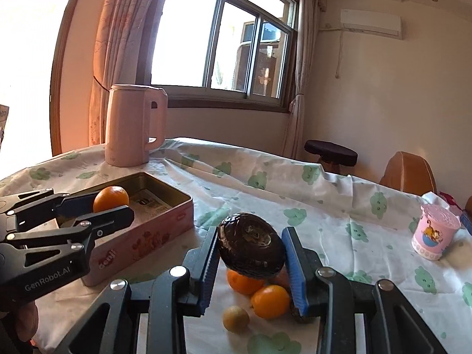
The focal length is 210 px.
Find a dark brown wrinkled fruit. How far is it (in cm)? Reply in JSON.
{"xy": [252, 248], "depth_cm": 9.7}
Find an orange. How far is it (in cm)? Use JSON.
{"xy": [270, 301], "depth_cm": 17.3}
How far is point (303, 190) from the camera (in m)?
0.44
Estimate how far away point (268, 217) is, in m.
0.36
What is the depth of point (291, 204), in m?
0.41
